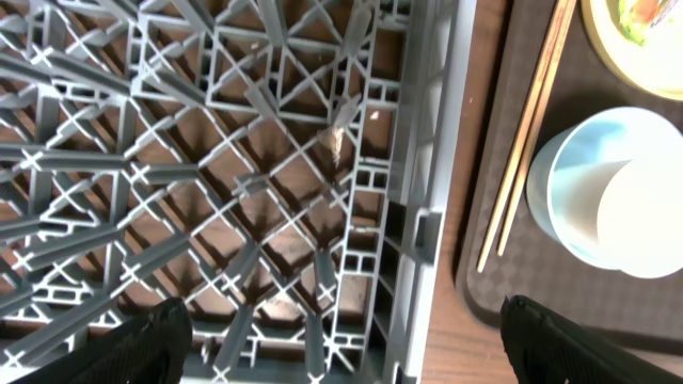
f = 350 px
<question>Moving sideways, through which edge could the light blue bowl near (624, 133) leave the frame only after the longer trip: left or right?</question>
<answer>left</answer>
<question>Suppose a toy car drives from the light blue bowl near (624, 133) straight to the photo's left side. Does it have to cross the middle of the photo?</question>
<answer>yes</answer>
